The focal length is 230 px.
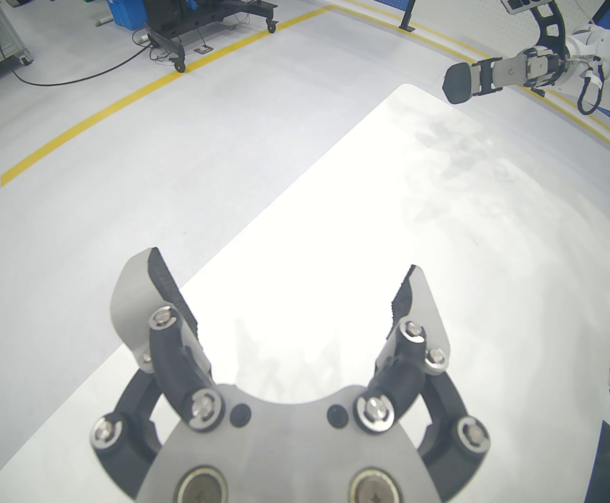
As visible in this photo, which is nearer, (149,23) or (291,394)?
(291,394)

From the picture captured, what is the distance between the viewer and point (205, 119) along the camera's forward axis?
1339 mm

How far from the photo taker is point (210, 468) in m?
0.046

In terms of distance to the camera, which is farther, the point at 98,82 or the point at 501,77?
the point at 98,82

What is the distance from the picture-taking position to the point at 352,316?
0.292m

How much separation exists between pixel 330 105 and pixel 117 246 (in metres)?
1.486

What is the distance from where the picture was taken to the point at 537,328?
314 millimetres

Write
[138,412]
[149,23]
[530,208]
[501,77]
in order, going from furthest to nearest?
[149,23] → [530,208] → [501,77] → [138,412]

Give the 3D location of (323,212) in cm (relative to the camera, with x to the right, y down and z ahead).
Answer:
(4.9, -6.7, 35.6)

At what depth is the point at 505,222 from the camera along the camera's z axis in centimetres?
39.2

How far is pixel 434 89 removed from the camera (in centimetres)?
168.7

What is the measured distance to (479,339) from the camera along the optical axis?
0.297 meters

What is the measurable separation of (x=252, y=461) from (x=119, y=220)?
1.256 m

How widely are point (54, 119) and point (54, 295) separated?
1.203 metres

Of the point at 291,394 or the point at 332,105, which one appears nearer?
the point at 291,394

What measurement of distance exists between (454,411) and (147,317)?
0.117 meters

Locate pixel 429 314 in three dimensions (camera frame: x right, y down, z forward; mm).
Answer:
(59, 25, 95)

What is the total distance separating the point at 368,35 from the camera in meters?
2.020

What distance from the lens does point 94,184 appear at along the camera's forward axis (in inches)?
42.80

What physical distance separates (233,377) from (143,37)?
2.583 meters

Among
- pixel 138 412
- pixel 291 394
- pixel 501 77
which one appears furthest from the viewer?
pixel 501 77

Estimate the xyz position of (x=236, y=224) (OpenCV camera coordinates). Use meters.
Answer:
(-0.254, -0.144, 1.046)

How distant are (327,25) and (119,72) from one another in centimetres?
188.2
